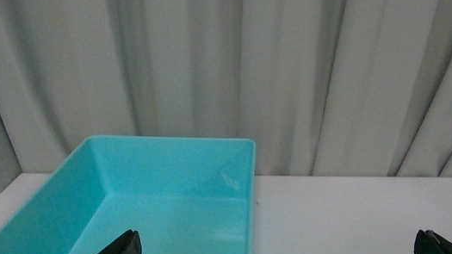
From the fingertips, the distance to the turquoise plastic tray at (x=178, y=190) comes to 440 millimetres.
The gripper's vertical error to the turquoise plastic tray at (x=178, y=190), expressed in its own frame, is 234 millimetres down.
